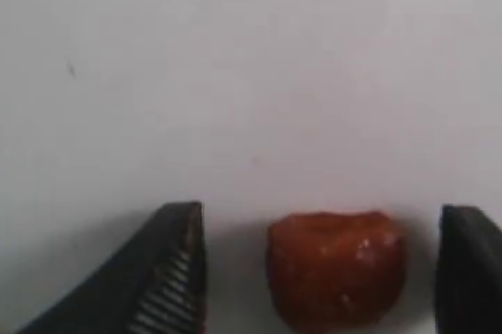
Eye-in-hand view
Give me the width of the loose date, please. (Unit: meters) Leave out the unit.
0.024
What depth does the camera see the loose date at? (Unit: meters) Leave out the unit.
0.111
